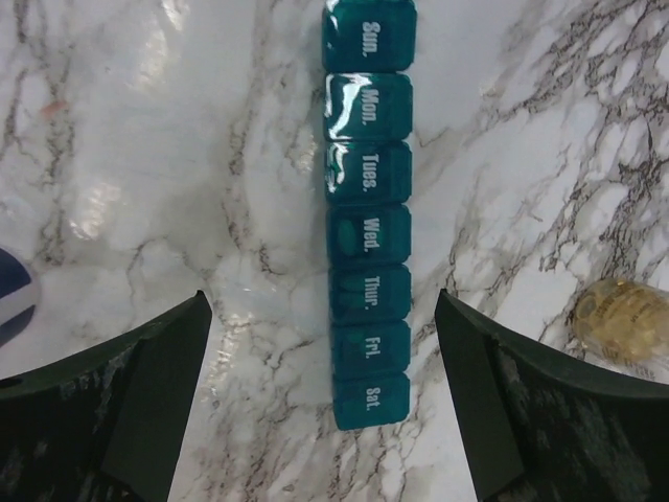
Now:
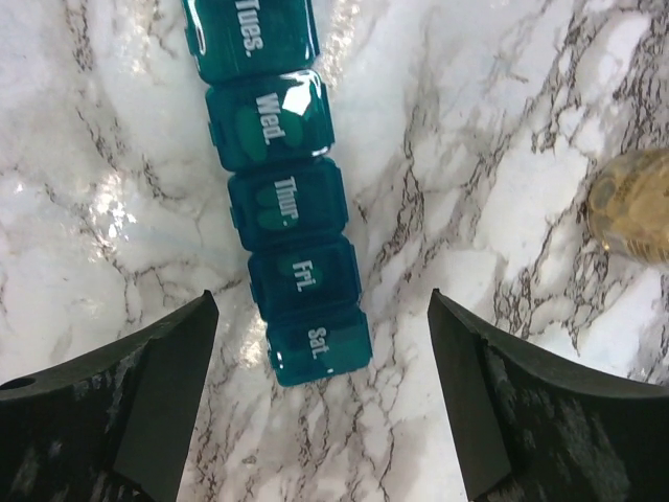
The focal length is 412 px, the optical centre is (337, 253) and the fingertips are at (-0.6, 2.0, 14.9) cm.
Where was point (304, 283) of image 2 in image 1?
[371, 352]
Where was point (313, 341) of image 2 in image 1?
[368, 397]
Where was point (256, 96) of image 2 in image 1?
[364, 218]
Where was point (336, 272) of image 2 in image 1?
[395, 347]
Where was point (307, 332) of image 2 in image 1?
[366, 389]
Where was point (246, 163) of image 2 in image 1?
[346, 262]
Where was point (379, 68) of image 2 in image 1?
[441, 199]
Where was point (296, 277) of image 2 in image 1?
[366, 348]
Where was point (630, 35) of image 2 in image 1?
[614, 198]
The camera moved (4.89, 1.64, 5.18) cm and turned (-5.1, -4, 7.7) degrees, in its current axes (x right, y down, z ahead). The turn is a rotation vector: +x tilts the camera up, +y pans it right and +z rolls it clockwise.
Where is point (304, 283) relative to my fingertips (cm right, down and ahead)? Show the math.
Same point in image 1: (371, 352)
Lens distortion: small
Without the rotation = (371, 352) rotated by (5.1, 4, -7.7) degrees = (410, 307)
Parallax in x = 410 - 304 = 106 px
Pixels from centre = 410 - 337 = 73 px
Depth = (focal length * move right - pixels from centre * move ahead) / parallax = (412 * 4.89 - 73 * 5.18) / 106 = (2014.68 - 378.14) / 106 = 1636.54 / 106 = 15.4 cm
Right of the camera = (x - centre x) * depth / focal length = (304 - 337) * 15.4 / 412 = -1.2 cm
Down from the camera = (y - centre y) * depth / focal length = (283 - 253) * 15.4 / 412 = 1.1 cm
Offset = (right, down, depth) - fingertips = (-1.2, 1.1, 15.4) - (-0.6, 2.0, 14.9) = (-0.6, -0.9, 0.5) cm
Would the fingertips close on that exact spot? maybe
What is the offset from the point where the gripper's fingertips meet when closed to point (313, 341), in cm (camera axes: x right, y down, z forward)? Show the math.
Same point in image 1: (368, 397)
Lens distortion: small
Without the rotation = (368, 397) rotated by (5.1, 4, -7.7) degrees = (412, 351)
Parallax in x = 412 - 313 = 99 px
Pixels from centre = 412 - 337 = 75 px
Depth = (focal length * move right - pixels from centre * move ahead) / parallax = (412 * 4.89 - 75 * 5.18) / 99 = (2014.68 - 388.5) / 99 = 1626.18 / 99 = 16.4 cm
Right of the camera = (x - centre x) * depth / focal length = (313 - 337) * 16.4 / 412 = -1.0 cm
Down from the camera = (y - centre y) * depth / focal length = (341 - 253) * 16.4 / 412 = 3.5 cm
Offset = (right, down, depth) - fingertips = (-1.0, 3.5, 16.4) - (-0.6, 2.0, 14.9) = (-0.4, 1.5, 1.5) cm
Would the fingertips close on that exact spot? no
